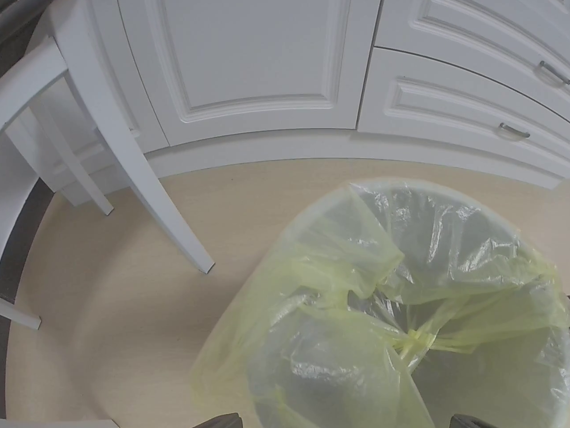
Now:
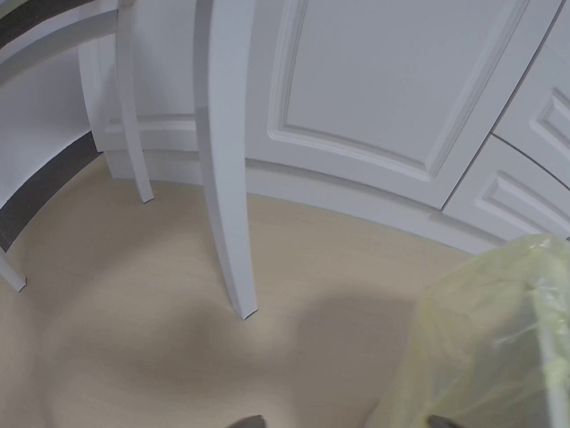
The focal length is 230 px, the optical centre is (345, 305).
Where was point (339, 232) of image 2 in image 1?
[270, 178]
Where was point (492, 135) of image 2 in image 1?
[375, 47]
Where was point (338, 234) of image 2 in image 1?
[269, 180]
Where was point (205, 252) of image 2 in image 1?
[166, 234]
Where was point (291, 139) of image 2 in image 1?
[201, 117]
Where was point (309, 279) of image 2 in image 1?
[250, 226]
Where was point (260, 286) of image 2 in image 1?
[213, 244]
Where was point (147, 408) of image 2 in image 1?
[158, 359]
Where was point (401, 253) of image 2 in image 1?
[329, 178]
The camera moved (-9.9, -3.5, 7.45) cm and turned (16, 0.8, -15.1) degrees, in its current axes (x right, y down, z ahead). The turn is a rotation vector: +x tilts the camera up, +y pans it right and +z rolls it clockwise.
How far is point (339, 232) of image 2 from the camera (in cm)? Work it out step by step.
Same point in image 1: (270, 178)
Lens distortion: too large to triangulate
Depth by eye: about 44.3 cm
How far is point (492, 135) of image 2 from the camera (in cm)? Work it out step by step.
Same point in image 1: (375, 47)
Lens distortion: too large to triangulate
Depth by eye: about 28.8 cm
